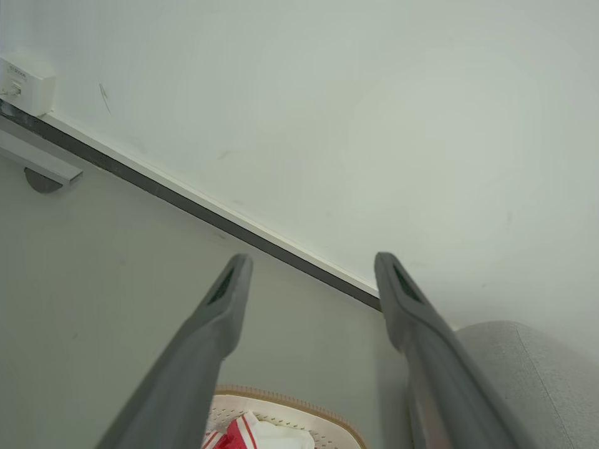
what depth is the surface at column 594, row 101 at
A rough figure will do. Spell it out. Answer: Fifty-five centimetres
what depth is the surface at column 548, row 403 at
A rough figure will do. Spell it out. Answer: Forty-four centimetres
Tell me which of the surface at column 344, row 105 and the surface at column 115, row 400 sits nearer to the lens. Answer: The surface at column 115, row 400
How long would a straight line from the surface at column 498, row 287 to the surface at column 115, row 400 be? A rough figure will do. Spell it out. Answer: Ninety-one centimetres
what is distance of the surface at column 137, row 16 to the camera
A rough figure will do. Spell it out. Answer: Fifty-six centimetres
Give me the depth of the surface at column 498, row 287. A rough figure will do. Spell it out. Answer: Eighty-two centimetres
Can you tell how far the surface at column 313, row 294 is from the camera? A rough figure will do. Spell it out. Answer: Eighty-two centimetres
